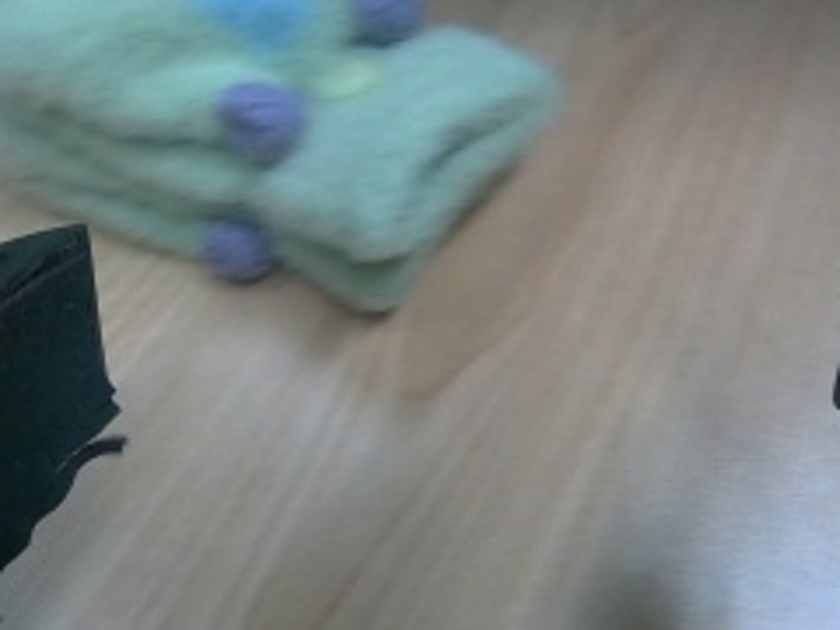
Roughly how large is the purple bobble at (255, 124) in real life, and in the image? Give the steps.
Physical size ~ 1.5 cm
Edges: (222, 124), (302, 124)
Apparent size = 302 - 222 = 80 px
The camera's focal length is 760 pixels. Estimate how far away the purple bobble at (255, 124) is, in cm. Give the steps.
Distance from the camera = focal length * physical size / apparent size = 760 * 1.5 / 80 = 14.2 cm
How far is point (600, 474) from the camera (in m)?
0.13
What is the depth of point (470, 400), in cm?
14.1
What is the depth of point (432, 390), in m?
0.14
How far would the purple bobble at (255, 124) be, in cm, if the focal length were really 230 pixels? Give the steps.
Distance from the camera = focal length * physical size / apparent size = 230 * 1.5 / 80 = 4.3 cm
